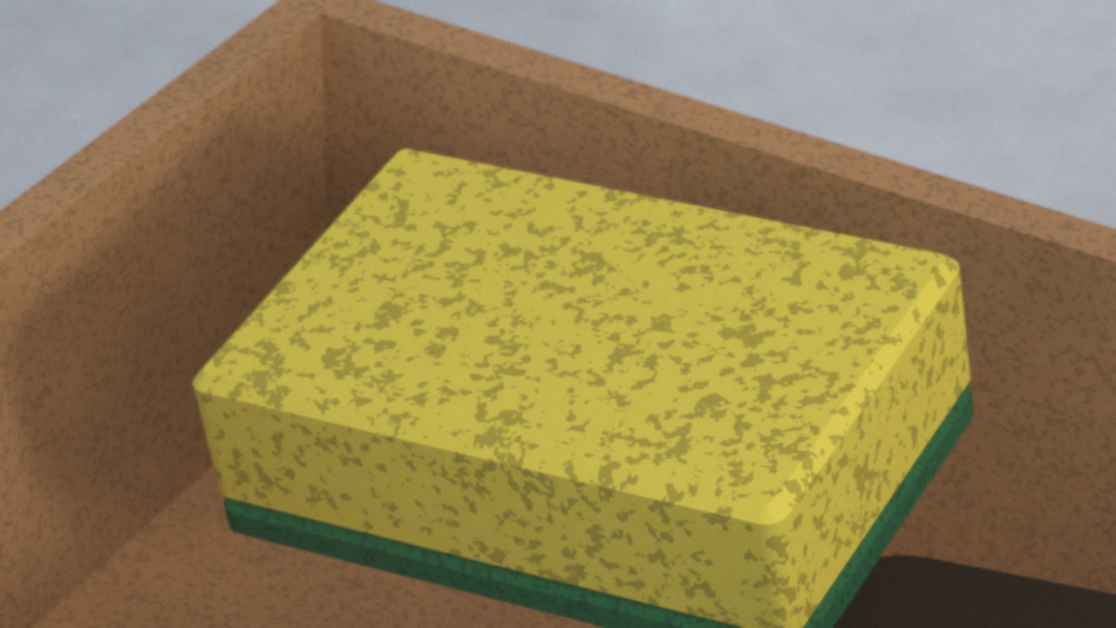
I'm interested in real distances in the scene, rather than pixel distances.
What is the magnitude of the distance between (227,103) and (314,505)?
0.313 ft

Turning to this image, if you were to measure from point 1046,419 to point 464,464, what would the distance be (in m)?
0.116

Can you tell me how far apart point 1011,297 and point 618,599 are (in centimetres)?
9.7

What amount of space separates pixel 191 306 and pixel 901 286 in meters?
0.142

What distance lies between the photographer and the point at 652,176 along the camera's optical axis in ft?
2.069

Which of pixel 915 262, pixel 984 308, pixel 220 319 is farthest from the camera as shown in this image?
pixel 220 319

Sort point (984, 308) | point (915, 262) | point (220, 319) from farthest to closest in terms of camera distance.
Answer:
point (220, 319), point (984, 308), point (915, 262)

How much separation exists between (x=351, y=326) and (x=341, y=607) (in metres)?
0.083

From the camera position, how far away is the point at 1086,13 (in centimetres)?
80.7

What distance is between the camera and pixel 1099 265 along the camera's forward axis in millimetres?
593

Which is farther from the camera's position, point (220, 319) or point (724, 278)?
point (220, 319)

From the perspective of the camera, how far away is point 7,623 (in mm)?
621

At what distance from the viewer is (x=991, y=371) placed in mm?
614

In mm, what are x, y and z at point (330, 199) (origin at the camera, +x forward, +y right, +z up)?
(671, -40, 20)

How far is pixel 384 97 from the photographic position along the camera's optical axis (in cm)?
65.3

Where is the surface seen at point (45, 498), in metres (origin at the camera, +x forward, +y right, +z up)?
(0.620, -0.083, -0.030)

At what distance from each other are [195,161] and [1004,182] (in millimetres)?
191

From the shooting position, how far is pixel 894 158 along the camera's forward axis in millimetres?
758

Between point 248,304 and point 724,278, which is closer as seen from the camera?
point 724,278

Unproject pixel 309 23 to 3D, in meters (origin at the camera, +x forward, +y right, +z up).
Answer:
(0.649, -0.042, 0.049)

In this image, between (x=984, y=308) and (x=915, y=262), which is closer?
(x=915, y=262)

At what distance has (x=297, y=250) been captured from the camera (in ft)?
2.194

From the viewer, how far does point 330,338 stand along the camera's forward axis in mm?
562
